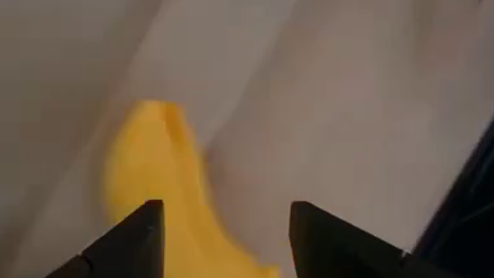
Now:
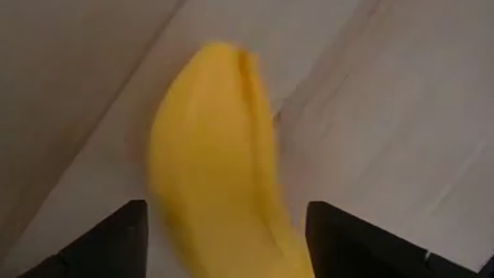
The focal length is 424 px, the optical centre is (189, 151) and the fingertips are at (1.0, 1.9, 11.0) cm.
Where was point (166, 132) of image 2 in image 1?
[114, 178]
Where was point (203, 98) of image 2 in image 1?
[141, 148]
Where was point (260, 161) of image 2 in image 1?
[192, 195]
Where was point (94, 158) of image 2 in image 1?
[62, 203]
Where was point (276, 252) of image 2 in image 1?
[218, 262]
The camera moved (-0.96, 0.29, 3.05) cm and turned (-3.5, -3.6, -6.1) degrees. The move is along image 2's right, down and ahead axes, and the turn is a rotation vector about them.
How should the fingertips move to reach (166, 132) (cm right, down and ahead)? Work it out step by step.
Match in image 1: (114, 178)
Lens distortion: small
Corrected for the turn = (114, 178) rotated by (3.5, 3.6, 6.1) degrees = (140, 145)
Disparity in x = 140 - 166 = -26 px
Pixels from centre = 140 - 189 = -49 px
Depth = (focal length · move right - pixels from centre · move ahead) / disparity = (424 · (-0.96) - (-49) · 3.05) / (-26) = (-407.04 - (-149.45)) / (-26) = -257.59 / (-26) = 9.9 cm
Right of the camera = (x - centre x) · depth / focal length = (166 - 189) · 9.9 / 424 = -0.5 cm
Down from the camera = (y - centre y) · depth / focal length = (132 - 151) · 9.9 / 424 = -0.4 cm
From the fingertips = (right, down, depth) - fingertips = (-0.5, -0.4, 9.9) - (1.0, 1.9, 11.0) = (-1.5, -2.3, -1.1) cm
Would closing now pinch that exact spot? no
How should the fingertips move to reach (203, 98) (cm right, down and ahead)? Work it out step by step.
Match in image 1: (141, 148)
Lens distortion: small
Corrected for the turn = (141, 148) rotated by (3.5, 3.6, 6.1) degrees = (170, 119)
Disparity in x = 170 - 203 = -33 px
Pixels from centre = 170 - 189 = -19 px
Depth = (focal length · move right - pixels from centre · move ahead) / disparity = (424 · (-0.96) - (-19) · 3.05) / (-33) = (-407.04 - (-57.95)) / (-33) = -349.09 / (-33) = 10.6 cm
Right of the camera = (x - centre x) · depth / focal length = (203 - 189) · 10.6 / 424 = 0.4 cm
Down from the camera = (y - centre y) · depth / focal length = (98 - 151) · 10.6 / 424 = -1.3 cm
From the fingertips = (right, down, depth) - fingertips = (0.4, -1.3, 10.6) - (1.0, 1.9, 11.0) = (-0.6, -3.2, -0.4) cm
Would closing now pinch that exact spot? no
